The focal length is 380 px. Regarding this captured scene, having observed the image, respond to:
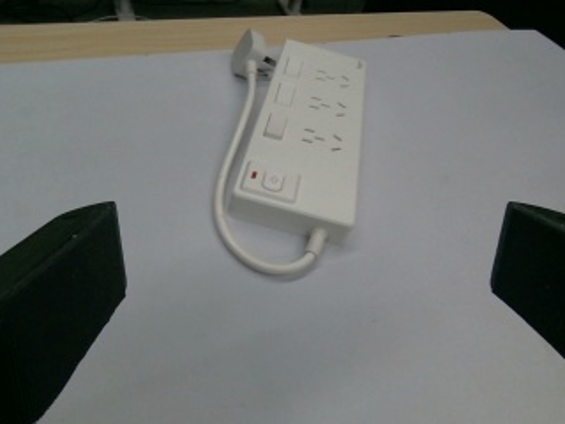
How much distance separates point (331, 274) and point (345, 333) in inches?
1.57

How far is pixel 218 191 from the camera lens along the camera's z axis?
0.273m

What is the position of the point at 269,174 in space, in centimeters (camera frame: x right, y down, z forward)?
(-0.9, -2.6, 26.7)

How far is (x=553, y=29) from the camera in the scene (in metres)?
0.692

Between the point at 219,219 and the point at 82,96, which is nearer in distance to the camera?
the point at 219,219

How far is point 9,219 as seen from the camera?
0.235 metres

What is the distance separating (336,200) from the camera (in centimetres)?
26.7

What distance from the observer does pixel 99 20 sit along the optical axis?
1.458 m

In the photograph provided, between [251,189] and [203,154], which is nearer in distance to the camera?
[251,189]

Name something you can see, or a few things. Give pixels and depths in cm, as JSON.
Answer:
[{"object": "power strip", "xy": [302, 149], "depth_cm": 29.1}]

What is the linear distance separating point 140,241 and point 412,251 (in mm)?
191

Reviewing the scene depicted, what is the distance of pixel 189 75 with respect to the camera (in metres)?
0.357

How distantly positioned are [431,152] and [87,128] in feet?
0.975

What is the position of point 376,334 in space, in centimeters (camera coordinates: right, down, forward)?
(5.9, 7.7, 23.9)

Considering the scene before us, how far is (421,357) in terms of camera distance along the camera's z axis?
0.236 meters

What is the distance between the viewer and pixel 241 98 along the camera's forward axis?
0.353 meters

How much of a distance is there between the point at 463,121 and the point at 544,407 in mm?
276
